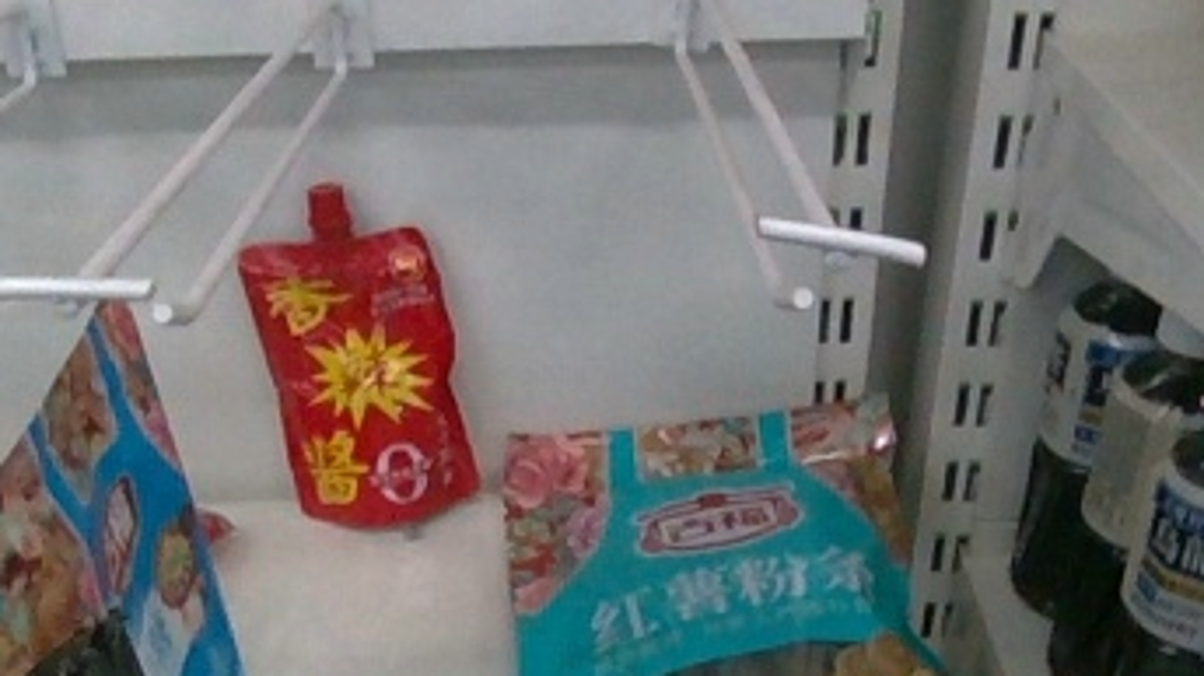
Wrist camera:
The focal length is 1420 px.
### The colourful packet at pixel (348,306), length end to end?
~17.5 cm

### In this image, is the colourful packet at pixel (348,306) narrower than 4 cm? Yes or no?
no

